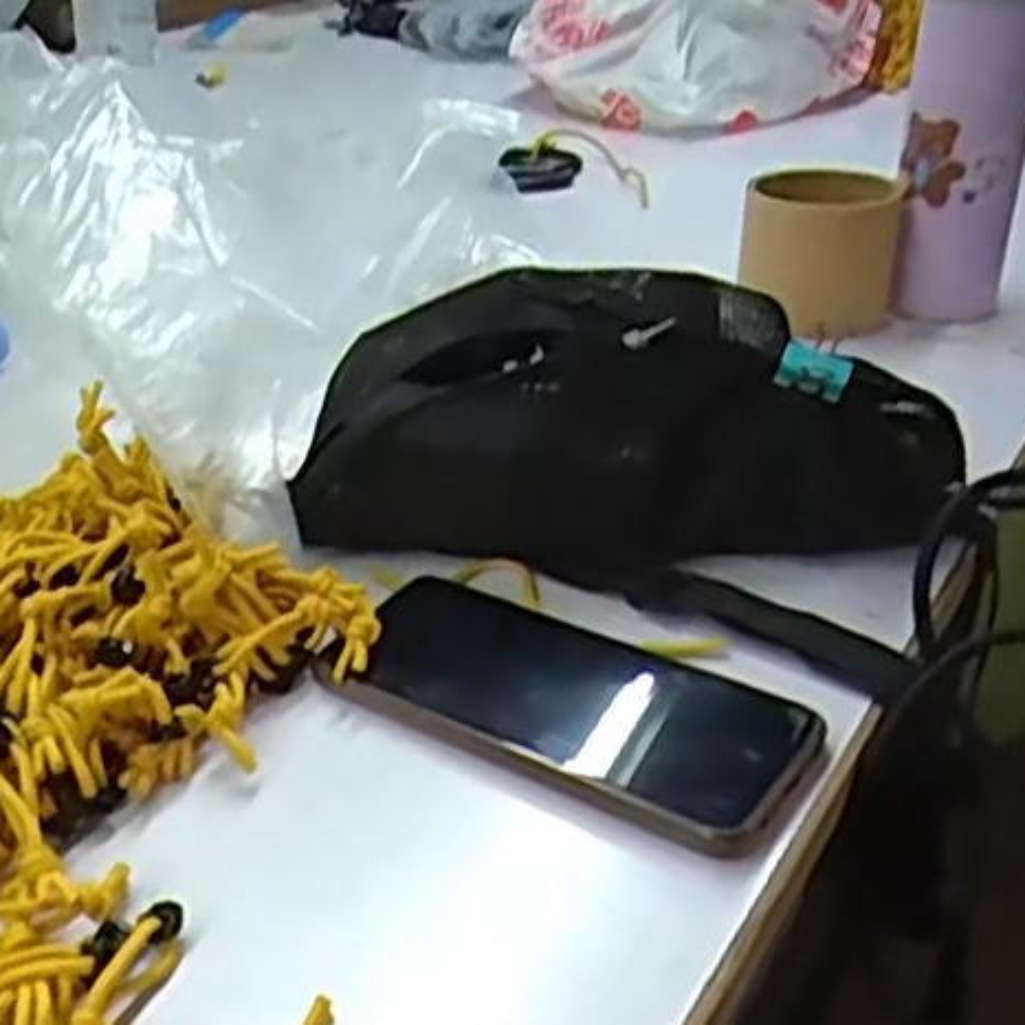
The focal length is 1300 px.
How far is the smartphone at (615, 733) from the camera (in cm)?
44.9
